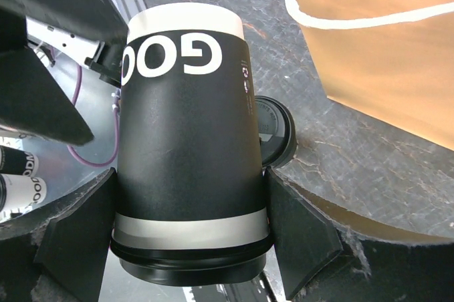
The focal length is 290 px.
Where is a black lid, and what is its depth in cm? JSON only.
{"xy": [276, 125], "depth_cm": 31.4}
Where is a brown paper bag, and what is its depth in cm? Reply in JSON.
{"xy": [398, 69], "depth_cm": 22.8}
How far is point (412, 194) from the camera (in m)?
0.340
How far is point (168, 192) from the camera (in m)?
0.113
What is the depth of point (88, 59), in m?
0.424
